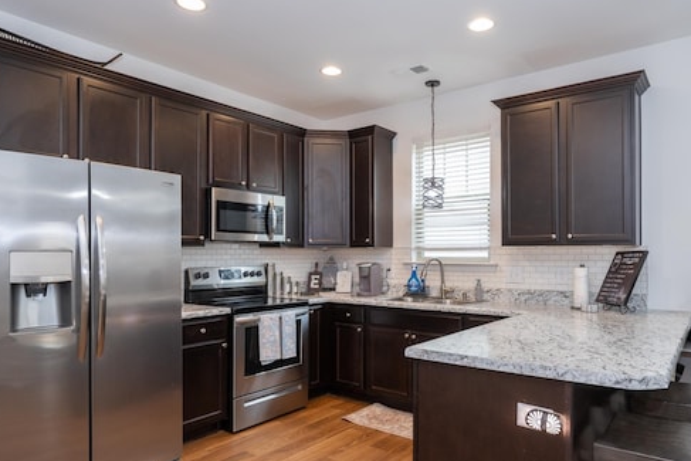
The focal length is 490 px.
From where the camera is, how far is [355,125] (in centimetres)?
519

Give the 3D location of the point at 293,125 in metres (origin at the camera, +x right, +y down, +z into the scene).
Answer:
(-0.50, -1.01, 4.80)

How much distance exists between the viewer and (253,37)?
3.36 meters

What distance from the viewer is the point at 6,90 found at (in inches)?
111

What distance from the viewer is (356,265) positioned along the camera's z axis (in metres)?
4.95

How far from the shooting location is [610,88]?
320 centimetres

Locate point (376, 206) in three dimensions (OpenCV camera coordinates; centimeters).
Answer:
(30, -22, 458)

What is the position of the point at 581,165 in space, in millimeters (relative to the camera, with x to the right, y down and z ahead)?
(1638, -451, 3294)

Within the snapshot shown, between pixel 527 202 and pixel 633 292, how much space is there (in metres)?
0.99

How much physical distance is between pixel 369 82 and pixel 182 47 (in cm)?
150

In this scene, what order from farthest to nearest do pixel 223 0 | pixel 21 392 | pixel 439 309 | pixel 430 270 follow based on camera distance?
pixel 430 270 → pixel 439 309 → pixel 223 0 → pixel 21 392

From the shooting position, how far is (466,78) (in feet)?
13.3

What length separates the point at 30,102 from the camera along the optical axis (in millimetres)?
2918

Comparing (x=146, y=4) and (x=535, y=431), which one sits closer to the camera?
(x=535, y=431)

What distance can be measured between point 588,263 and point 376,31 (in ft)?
7.44

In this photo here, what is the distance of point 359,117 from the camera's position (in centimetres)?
515

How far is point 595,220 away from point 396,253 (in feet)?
6.32

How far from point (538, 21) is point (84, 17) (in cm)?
281

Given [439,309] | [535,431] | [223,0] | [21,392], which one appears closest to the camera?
[535,431]

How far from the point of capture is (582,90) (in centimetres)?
330

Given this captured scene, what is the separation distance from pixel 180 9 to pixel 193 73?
1094mm

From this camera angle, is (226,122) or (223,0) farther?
(226,122)

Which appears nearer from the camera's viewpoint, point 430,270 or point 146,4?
point 146,4
